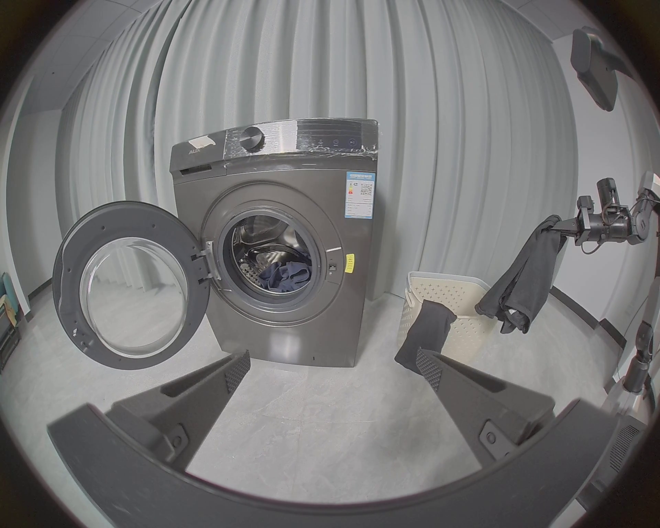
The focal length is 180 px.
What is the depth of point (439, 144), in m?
0.763
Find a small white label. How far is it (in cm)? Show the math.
Location: (361, 184)
Edges: (358, 218), (361, 172)
Size in the image = √((361 − 358)² + (218 − 172)²) = 46 px
Actual size ≈ 10.9 cm
Depth = focal length × actual size / size in the image = 180 × 10.9 / 46 = 42.7 cm
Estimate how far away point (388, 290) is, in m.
1.186
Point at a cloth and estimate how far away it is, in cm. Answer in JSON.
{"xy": [429, 330], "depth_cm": 49.4}
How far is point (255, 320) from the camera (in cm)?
58.9
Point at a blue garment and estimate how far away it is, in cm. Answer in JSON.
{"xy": [280, 277], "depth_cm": 71.2}
